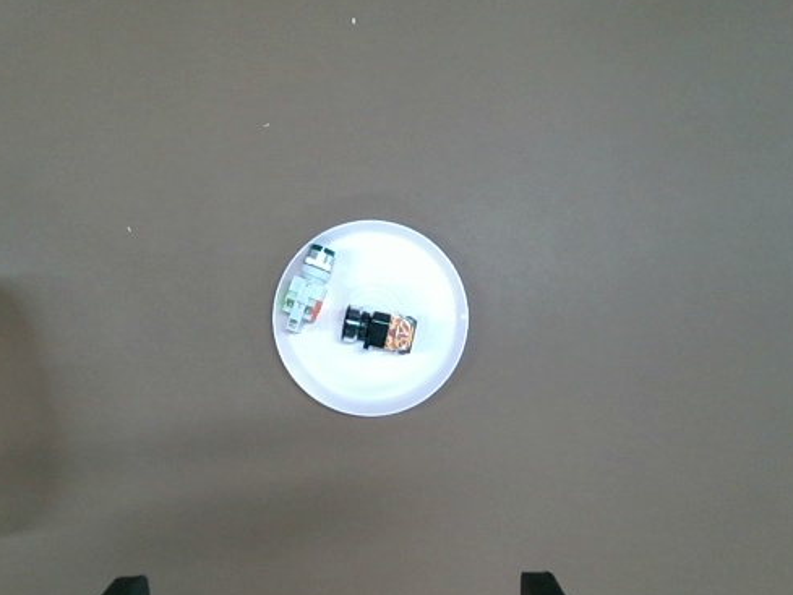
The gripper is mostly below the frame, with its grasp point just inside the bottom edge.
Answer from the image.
How should I move, left or right, to get my gripper in line with the orange switch?
A) left B) right
=> B
How far must the jaws travel forward to reach the level of the orange switch?
A) 124.4 cm B) 42.9 cm C) 73.0 cm D) 211.9 cm
=> B
What is the vertical displacement of the orange switch from the gripper axis in the gripper's frame?
A) 3.5 cm up B) 3.5 cm down
=> A
